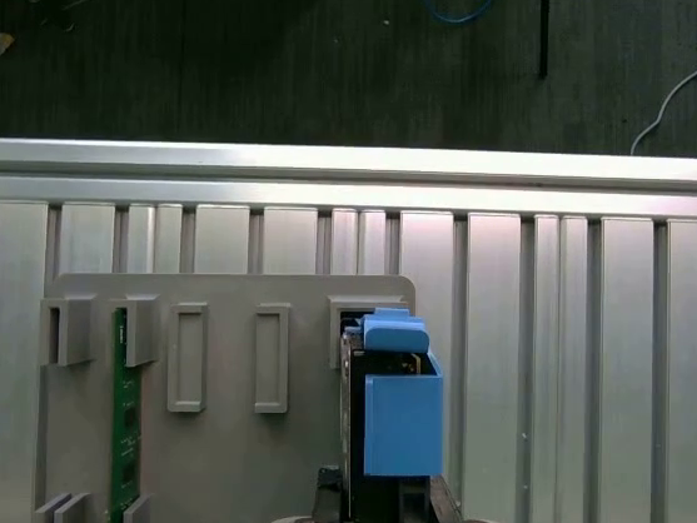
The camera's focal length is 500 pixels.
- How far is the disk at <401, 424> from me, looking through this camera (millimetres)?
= 114
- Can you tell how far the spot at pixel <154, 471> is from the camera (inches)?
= 10.7
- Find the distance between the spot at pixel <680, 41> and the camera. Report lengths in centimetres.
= 115.9
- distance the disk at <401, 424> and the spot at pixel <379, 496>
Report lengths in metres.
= 0.021
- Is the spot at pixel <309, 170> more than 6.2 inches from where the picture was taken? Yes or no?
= yes
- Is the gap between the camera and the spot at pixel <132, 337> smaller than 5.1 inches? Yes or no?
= no
